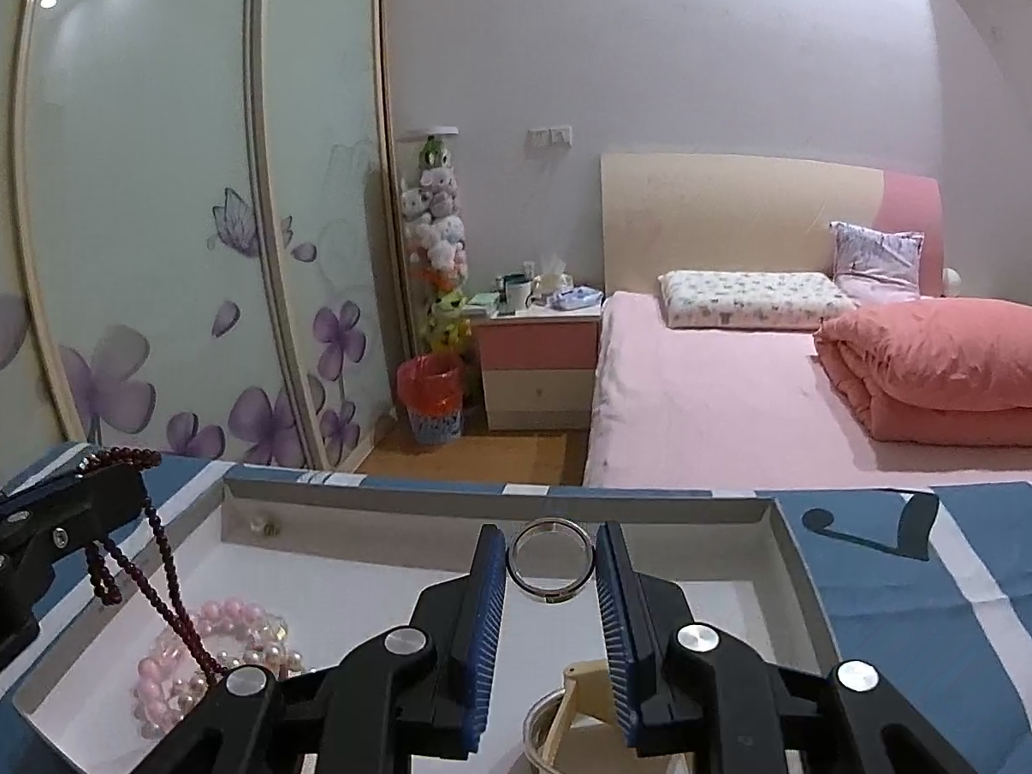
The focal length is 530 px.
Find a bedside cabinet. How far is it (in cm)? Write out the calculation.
Location: (538, 366)
Opposite edges: (535, 314), (556, 430)
Size in the image = sqrt((556 - 535)**2 + (430 - 314)**2) = 118 px
True size ~ 44.2 cm
Depth = focal length * true size / size in the image = 530 * 44.2 / 118 = 198.5 cm
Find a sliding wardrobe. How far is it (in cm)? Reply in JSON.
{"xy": [165, 239], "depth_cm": 93.9}
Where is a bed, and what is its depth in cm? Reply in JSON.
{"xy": [724, 397], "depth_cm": 117.2}
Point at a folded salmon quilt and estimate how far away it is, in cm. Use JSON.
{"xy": [961, 366], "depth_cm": 81.6}
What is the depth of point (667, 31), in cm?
166.7
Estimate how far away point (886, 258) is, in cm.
169.1
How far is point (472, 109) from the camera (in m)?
1.893
